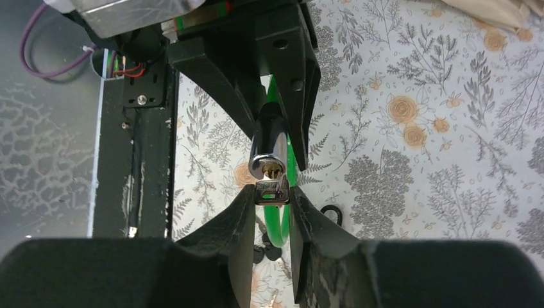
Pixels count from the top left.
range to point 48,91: 18.4 in
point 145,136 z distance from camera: 17.1 in
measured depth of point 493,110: 14.7 in
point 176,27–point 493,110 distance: 16.5 in
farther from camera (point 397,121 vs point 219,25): point 397,121
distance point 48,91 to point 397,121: 22.4 in
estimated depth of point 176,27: 5.4 in
